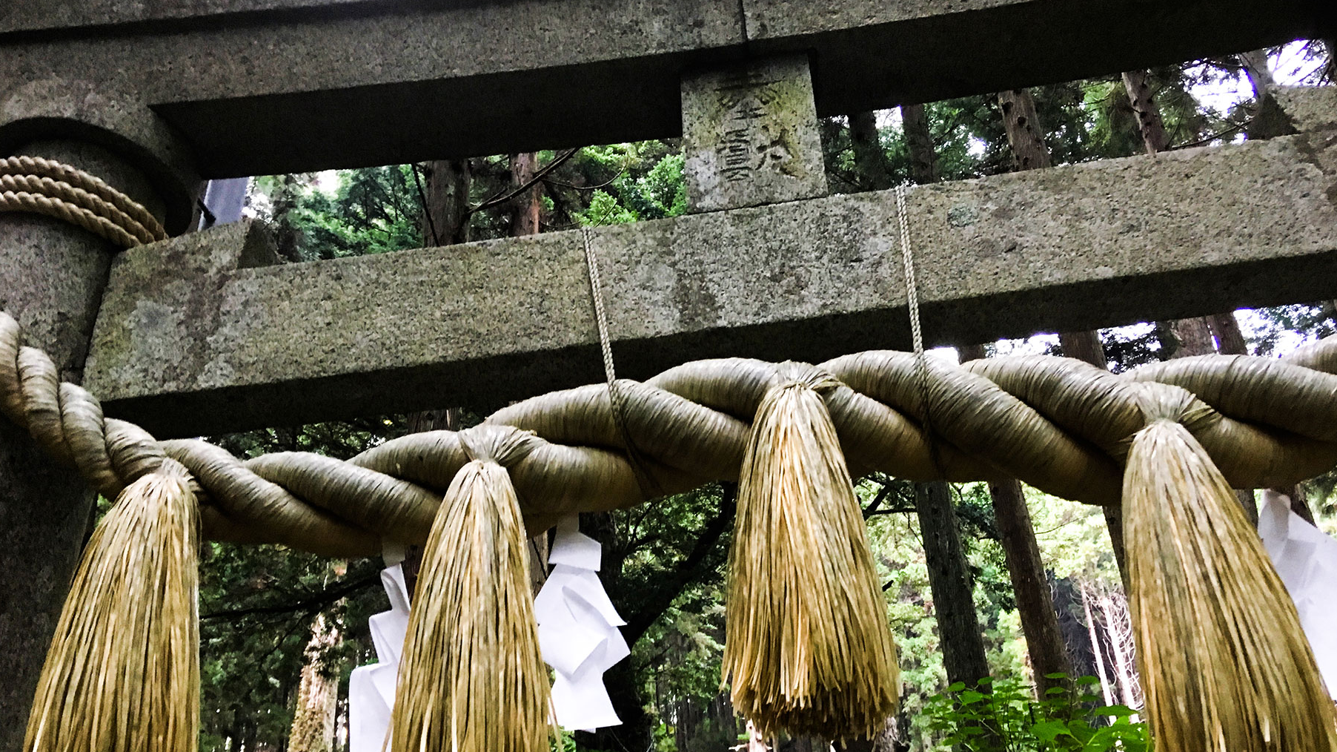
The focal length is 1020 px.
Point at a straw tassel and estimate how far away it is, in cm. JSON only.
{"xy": [1217, 633], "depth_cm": 121.1}
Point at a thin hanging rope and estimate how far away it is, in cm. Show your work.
Location: (916, 322)
Opposite edges: (898, 185), (940, 470)
Apparent size = sqrt((940 - 898)^2 + (470 - 185)^2) = 288 px
Real size ≈ 43.2 cm
Depth = focal length * real size / apparent size = 1020 * 43.2 / 288 = 153.0 cm
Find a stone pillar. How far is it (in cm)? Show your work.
Location: (751, 135)
Opposite edges: (729, 208), (775, 58)
Apparent size = sqrt((775 - 729)^2 + (208 - 58)^2) = 157 px
Real size ≈ 30.3 cm
Depth = focal length * real size / apparent size = 1020 * 30.3 / 157 = 196.9 cm
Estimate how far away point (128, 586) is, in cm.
134.2
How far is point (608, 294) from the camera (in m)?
1.84
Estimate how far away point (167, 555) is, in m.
1.37
